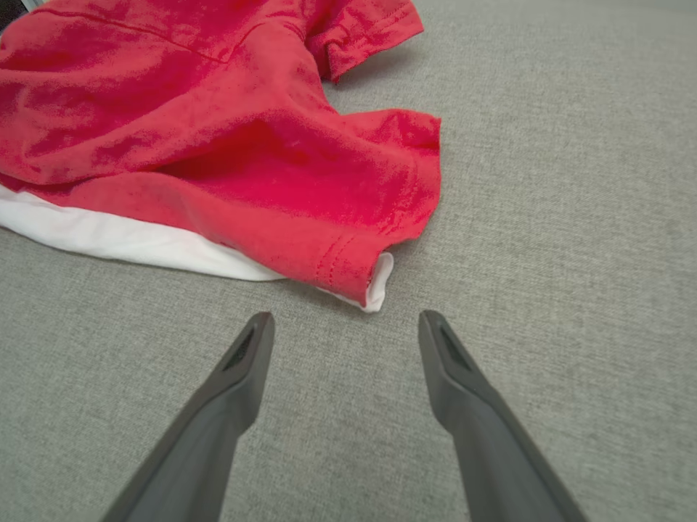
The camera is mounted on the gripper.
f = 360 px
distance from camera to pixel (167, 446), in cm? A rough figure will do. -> 6
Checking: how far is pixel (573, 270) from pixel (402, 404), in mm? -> 86
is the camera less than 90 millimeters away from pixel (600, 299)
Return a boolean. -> False
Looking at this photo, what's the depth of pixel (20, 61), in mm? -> 178
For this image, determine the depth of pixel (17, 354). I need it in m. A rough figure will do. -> 0.15
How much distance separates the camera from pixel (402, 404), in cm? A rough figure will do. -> 12
